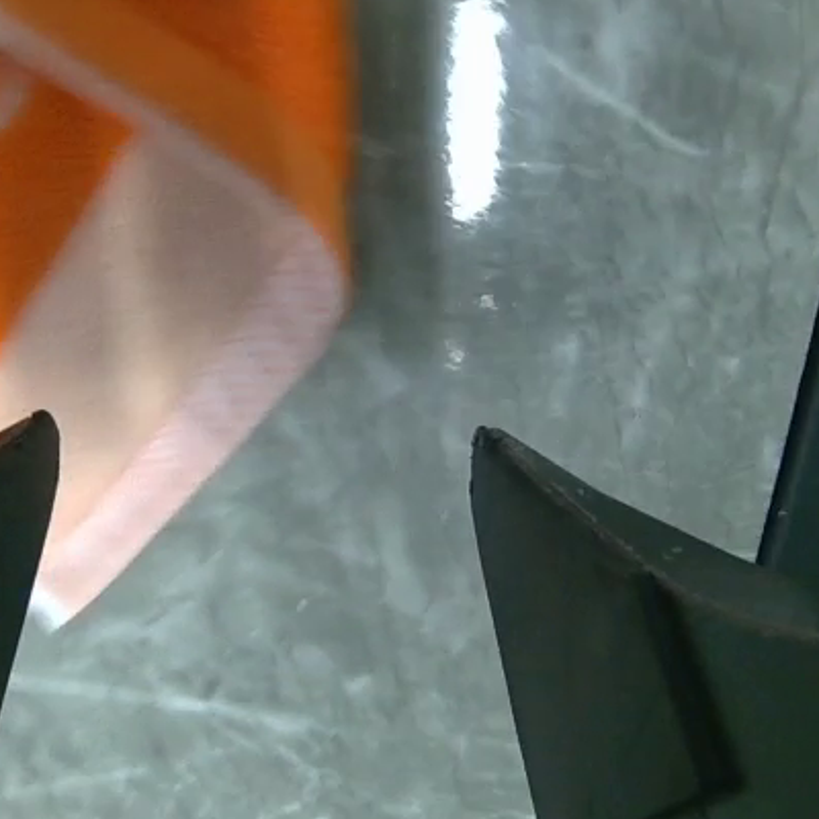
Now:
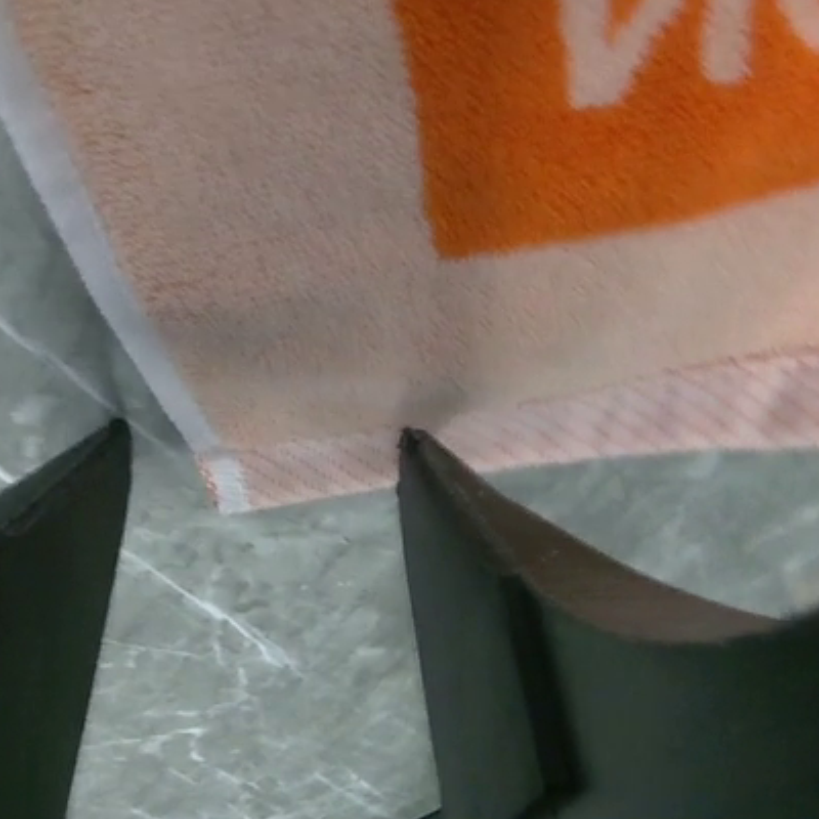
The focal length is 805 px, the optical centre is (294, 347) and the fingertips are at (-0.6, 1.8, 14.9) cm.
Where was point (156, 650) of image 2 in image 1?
[195, 757]
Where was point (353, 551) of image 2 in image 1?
[223, 604]
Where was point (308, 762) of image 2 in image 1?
[465, 818]
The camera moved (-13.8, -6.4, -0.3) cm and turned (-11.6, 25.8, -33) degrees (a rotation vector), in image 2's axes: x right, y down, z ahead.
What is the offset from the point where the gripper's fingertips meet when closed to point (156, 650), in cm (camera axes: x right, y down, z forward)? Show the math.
Same point in image 1: (195, 757)
Lens distortion: small
Without the rotation = (195, 757) rotated by (11.6, -25.8, 33) degrees = (-394, 397)
Shift in x = -394 - 156 = -550 px
Pixels from centre = -394 - 294 = -688 px
Depth = (focal length · move right - pixels from centre · move ahead) / shift = (805 · (-13.8) - (-688) · (-0.3)) / (-550) = (-11109 - 206.4) / (-550) = -11315.4 / (-550) = 20.6 cm
Right of the camera = (x - centre x) · depth / focal length = (156 - 294) · 20.6 / 805 = -3.5 cm
Down from the camera = (y - centre y) · depth / focal length = (650 - 347) · 20.6 / 805 = 7.8 cm
From the fingertips = (right, down, depth) - fingertips = (-3.5, 7.8, 20.6) - (-0.6, 1.8, 14.9) = (-2.9, 6.0, 5.7) cm
If I closed now, would that point be between the fingertips? no
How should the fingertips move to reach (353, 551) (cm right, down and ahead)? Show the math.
Same point in image 1: (223, 604)
Lens distortion: small
Without the rotation = (223, 604) rotated by (11.6, -25.8, 33) degrees = (-265, 266)
Shift in x = -265 - 353 = -618 px
Pixels from centre = -265 - 294 = -559 px
Depth = (focal length · move right - pixels from centre · move ahead) / shift = (805 · (-13.8) - (-559) · (-0.3)) / (-618) = (-11109 - 167.7) / (-618) = -11276.7 / (-618) = 18.2 cm
Right of the camera = (x - centre x) · depth / focal length = (353 - 294) · 18.2 / 805 = 1.3 cm
Down from the camera = (y - centre y) · depth / focal length = (551 - 347) · 18.2 / 805 = 4.6 cm
From the fingertips = (right, down, depth) - fingertips = (1.3, 4.6, 18.2) - (-0.6, 1.8, 14.9) = (1.9, 2.8, 3.3) cm
If I closed now, would that point be between the fingertips? no
